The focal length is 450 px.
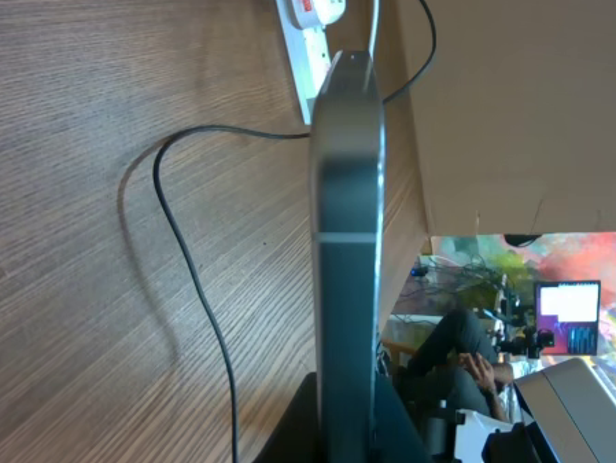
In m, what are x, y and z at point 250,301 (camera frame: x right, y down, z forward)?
(-0.053, 0.066, 0.422)

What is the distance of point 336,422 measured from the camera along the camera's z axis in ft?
0.22

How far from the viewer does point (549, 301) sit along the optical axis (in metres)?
2.30

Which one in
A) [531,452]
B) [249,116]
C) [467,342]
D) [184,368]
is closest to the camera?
[531,452]

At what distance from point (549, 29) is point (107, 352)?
0.76 meters

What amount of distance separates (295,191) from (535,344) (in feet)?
6.04

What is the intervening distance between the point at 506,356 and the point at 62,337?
200.9 centimetres

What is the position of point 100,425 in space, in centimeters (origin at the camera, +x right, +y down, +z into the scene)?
(-13.1, 12.3, 29.2)

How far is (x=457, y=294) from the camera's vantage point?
239.6 cm

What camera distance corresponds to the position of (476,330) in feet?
5.99

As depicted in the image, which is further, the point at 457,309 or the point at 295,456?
the point at 457,309

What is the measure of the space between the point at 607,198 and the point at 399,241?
383 millimetres

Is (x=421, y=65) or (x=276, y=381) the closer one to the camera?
(x=276, y=381)

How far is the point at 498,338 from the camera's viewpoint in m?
2.07

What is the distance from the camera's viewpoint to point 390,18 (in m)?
0.75

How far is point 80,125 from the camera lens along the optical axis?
0.28 m

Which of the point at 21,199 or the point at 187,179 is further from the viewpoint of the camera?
the point at 187,179

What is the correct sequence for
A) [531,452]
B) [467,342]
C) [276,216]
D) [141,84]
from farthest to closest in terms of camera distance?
[467,342]
[276,216]
[141,84]
[531,452]

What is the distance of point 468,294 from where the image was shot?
237.7 cm

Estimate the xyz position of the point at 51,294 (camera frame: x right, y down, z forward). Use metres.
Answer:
(-0.145, 0.036, 0.265)

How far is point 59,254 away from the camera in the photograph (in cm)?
27.0

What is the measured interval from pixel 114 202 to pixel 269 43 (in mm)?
239

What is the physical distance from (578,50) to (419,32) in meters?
0.27
